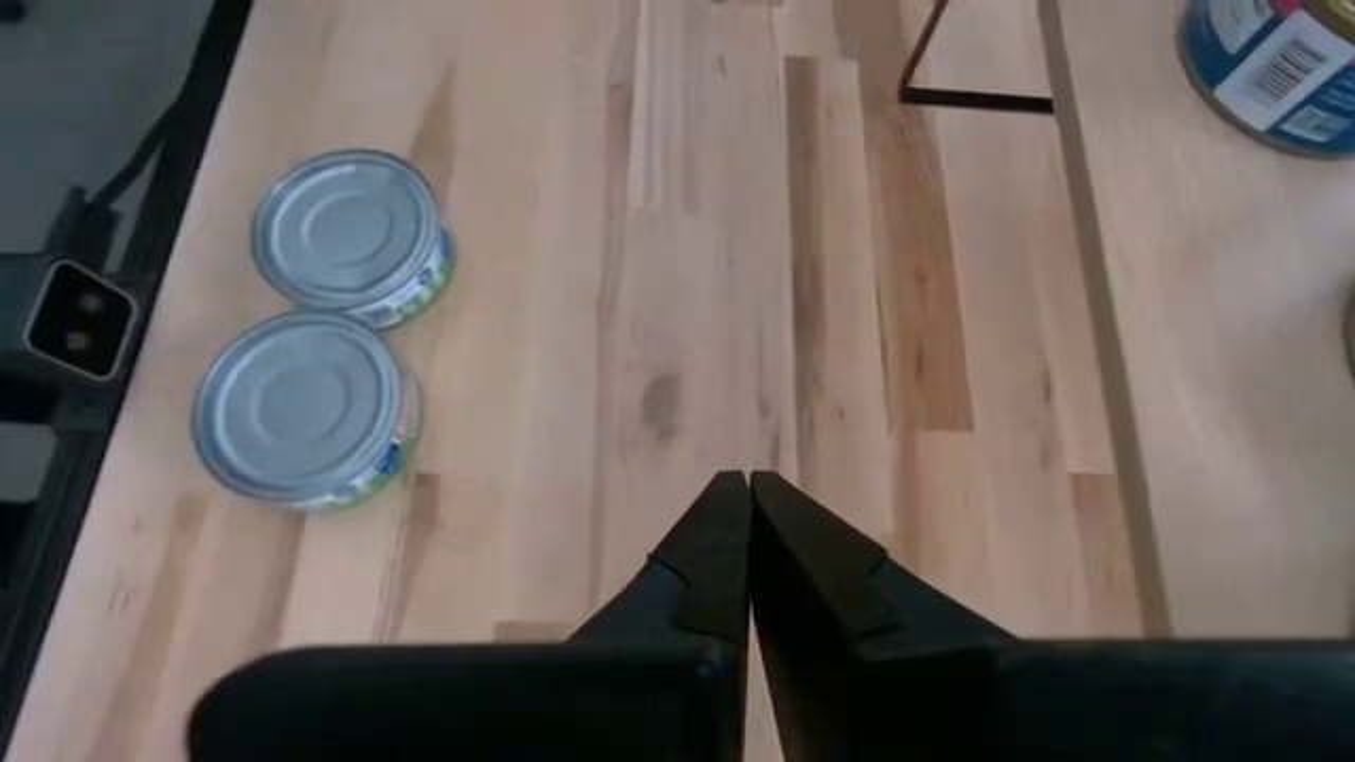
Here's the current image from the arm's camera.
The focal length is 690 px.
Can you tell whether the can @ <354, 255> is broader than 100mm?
no
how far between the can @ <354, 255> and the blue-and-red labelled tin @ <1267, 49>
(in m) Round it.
approx 0.35m
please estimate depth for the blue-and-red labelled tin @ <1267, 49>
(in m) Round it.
Around 0.20m.
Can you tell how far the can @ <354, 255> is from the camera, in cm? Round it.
Estimated at 32cm.
